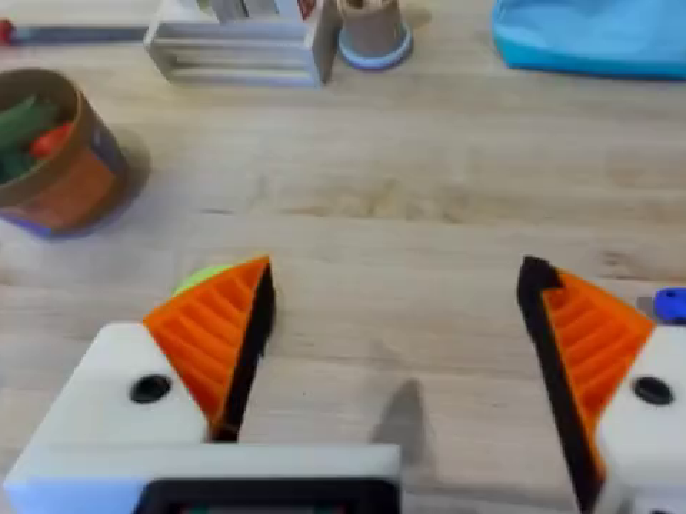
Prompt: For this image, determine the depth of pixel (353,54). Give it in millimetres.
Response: ~556 millimetres

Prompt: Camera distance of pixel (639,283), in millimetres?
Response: ~413 millimetres

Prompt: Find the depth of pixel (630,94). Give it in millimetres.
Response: ~494 millimetres

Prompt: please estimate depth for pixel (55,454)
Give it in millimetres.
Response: ~105 millimetres

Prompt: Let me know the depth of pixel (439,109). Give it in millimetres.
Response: ~525 millimetres

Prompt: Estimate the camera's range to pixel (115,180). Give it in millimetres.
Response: ~520 millimetres

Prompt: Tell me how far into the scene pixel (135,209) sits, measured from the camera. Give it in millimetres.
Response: ~533 millimetres

